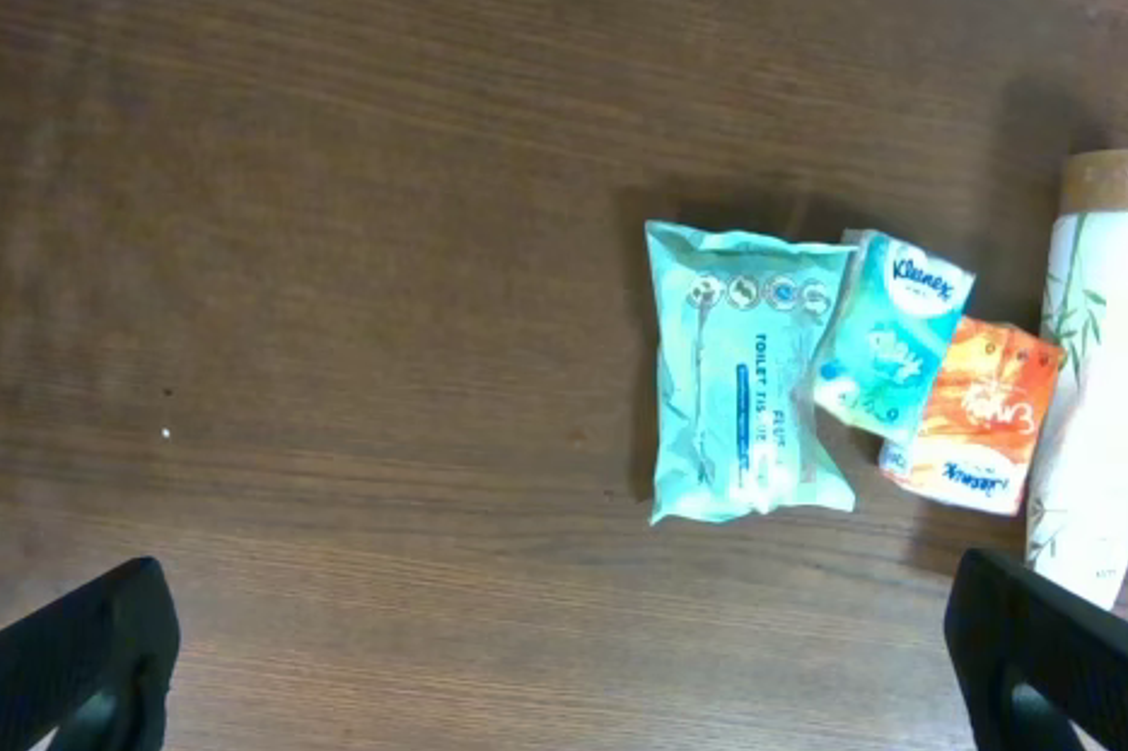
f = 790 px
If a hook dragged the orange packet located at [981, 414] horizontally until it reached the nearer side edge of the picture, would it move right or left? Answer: right
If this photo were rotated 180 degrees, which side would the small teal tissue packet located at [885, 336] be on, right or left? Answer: left
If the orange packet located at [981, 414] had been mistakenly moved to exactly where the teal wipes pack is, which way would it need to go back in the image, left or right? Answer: right
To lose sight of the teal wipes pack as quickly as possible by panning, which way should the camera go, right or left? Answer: left
